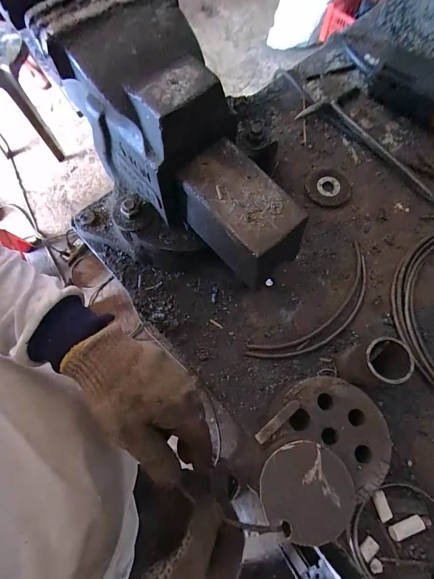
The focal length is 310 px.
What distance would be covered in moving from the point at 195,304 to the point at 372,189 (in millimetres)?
288

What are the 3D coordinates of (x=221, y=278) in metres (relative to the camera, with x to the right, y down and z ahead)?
(0.005, -0.014, 0.375)

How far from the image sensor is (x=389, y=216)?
409mm

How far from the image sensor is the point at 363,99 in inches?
18.28

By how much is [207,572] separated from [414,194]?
48.3cm

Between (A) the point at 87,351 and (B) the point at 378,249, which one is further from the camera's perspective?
(B) the point at 378,249

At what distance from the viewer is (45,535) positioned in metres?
0.203

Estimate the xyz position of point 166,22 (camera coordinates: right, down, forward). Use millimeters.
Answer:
(-39, -207, 237)

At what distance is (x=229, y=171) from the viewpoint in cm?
26.9

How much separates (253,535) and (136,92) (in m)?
1.285

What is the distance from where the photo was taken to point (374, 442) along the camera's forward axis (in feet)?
0.926

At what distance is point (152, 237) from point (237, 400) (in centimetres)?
20.4

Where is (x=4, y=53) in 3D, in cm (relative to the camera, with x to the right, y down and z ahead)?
(-77.8, -86.1, 112.2)

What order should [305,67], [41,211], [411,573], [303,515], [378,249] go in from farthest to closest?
[41,211] > [305,67] > [378,249] > [411,573] > [303,515]

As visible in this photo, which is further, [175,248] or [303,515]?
[175,248]

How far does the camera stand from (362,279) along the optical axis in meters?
0.381

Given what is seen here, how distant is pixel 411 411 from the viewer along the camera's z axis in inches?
13.10

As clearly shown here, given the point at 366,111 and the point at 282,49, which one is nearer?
the point at 366,111

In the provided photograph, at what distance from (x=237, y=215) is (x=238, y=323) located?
5.85 inches

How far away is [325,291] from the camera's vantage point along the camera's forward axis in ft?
1.243

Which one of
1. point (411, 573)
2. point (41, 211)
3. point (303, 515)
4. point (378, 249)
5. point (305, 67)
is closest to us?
point (303, 515)

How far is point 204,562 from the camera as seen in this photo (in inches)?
9.99

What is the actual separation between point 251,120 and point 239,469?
1092 mm
